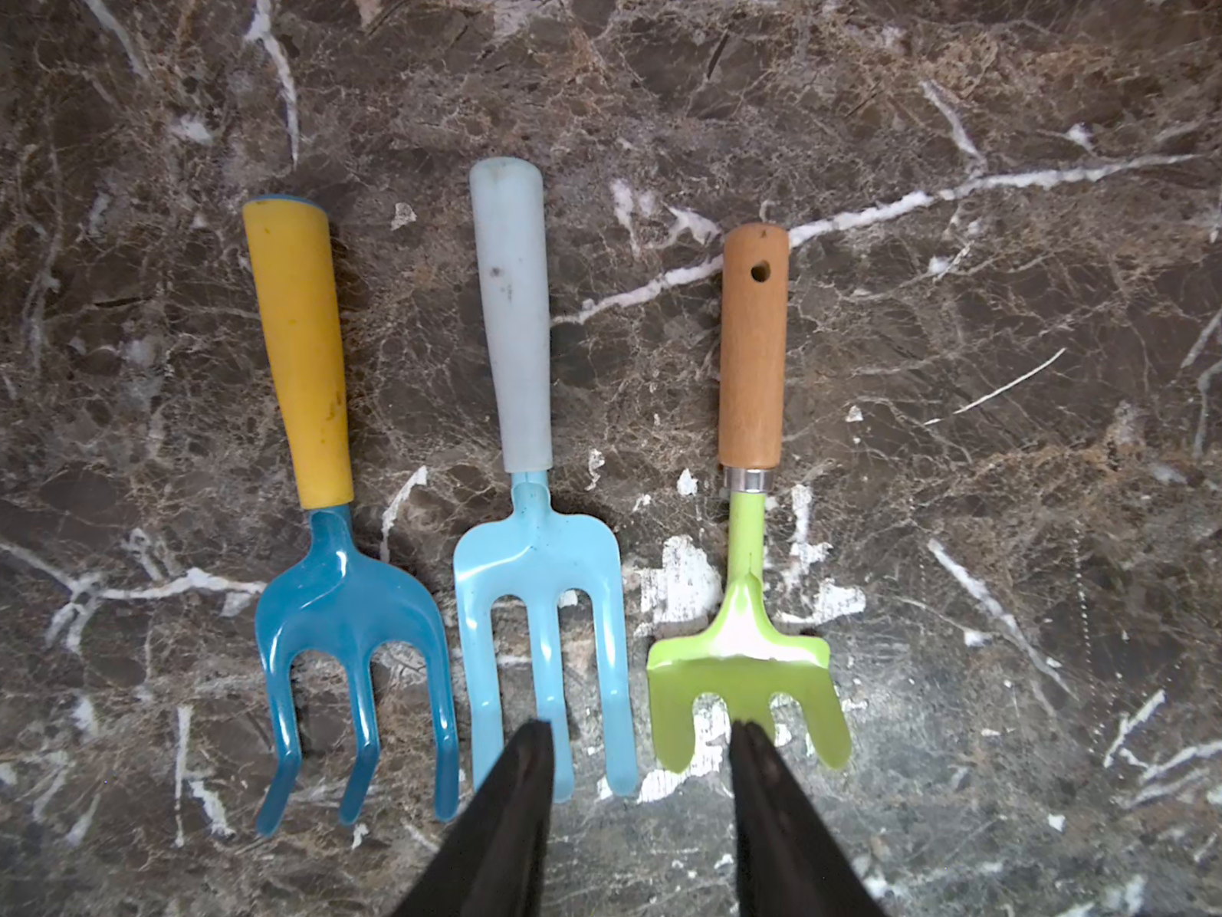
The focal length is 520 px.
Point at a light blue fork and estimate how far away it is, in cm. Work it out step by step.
Location: (536, 553)
Edge pixels: (502, 157), (556, 799)
Size in the image = sqrt((556 - 502)^2 + (799 - 157)^2) = 644 px
Physical size ≈ 22.2 cm
Distance = focal length * physical size / size in the image = 520 * 22.2 / 644 = 17.9 cm
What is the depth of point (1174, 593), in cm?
21.1
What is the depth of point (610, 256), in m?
0.20
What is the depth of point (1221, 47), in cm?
19.9
